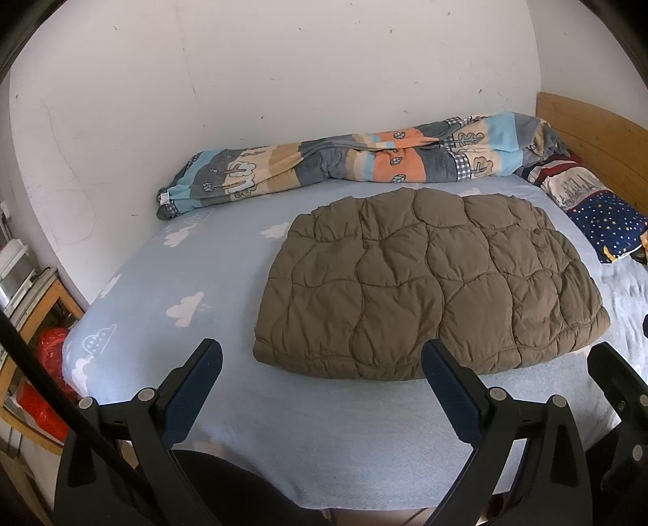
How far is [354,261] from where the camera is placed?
0.344m

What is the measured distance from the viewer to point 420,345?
0.254 m

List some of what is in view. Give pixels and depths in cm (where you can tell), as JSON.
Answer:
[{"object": "light blue bed sheet", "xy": [169, 279], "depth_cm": 56.9}, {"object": "brown quilted puffer garment", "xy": [429, 283], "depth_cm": 29.0}, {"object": "rolled patterned blanket", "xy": [344, 166], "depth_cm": 79.6}, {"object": "wooden shelf", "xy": [37, 307]}]

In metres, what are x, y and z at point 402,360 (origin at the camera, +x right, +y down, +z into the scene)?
(0.089, 0.100, 0.255)

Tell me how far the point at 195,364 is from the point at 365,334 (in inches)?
8.70

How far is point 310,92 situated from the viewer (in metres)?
1.001

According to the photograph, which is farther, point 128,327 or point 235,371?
point 128,327

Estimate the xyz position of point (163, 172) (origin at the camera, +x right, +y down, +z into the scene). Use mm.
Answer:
(-723, -445, 904)

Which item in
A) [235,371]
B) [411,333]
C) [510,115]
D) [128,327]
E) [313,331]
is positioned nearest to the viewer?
[411,333]

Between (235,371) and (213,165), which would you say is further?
(213,165)

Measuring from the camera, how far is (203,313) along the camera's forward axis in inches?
17.89

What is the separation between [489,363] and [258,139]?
1378mm

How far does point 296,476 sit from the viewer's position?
21.8cm

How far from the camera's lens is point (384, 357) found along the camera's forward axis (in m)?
0.261

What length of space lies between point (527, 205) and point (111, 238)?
119.8cm

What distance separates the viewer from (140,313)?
0.487 m

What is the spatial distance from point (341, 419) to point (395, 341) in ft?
0.387

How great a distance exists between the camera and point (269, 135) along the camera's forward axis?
1.175 metres
